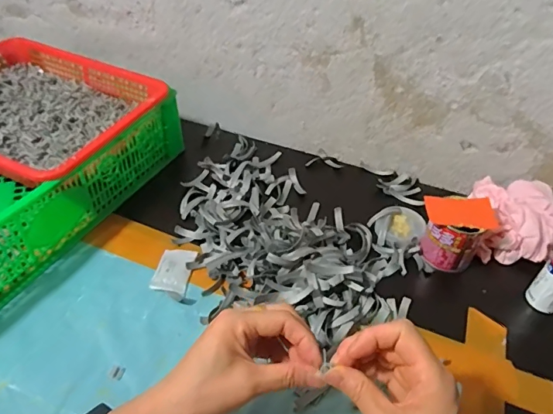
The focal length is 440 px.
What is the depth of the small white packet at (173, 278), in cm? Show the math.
Edge pixels: (189, 250), (174, 299)
Real size ≈ 6.0 cm
Size in pixels = sqrt((189 - 174)^2 + (299 - 250)^2) = 51 px
Distance from the camera = focal length * real size / size in pixels = 440 * 6.0 / 51 = 51.8 cm
